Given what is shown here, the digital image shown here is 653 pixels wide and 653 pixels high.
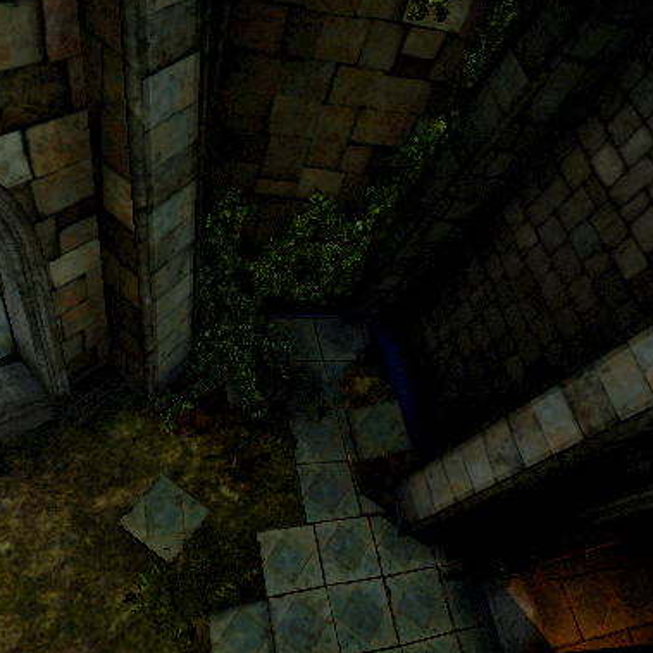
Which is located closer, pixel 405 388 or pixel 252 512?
pixel 252 512

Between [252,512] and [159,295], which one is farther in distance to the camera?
[252,512]

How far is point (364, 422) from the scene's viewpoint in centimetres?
788

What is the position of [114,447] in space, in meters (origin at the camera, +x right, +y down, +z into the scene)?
(-2.76, 1.58, 6.89)

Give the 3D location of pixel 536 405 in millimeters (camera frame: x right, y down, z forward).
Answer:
(2071, 813, 5546)

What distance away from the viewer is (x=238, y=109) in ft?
20.4

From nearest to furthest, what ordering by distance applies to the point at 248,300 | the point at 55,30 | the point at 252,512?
the point at 55,30, the point at 252,512, the point at 248,300

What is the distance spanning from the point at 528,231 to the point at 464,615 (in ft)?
16.1

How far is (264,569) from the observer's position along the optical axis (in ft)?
21.2

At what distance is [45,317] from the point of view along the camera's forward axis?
5.48 metres

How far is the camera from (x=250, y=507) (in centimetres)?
687

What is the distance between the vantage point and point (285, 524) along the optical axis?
270 inches

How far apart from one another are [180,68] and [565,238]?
434 centimetres

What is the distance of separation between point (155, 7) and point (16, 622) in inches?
235

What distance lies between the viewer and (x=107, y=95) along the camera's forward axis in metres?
4.23

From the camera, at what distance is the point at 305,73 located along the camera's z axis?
612cm

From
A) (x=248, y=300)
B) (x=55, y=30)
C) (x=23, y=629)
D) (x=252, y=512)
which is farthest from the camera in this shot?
(x=248, y=300)

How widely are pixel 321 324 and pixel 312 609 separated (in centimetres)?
423

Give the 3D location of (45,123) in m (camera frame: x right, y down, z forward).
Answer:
(-2.13, -1.52, 4.22)

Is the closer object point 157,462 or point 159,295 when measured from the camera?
point 159,295

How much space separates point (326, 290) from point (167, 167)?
4.19 metres

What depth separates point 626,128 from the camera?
5799 millimetres

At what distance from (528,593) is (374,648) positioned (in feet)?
7.41
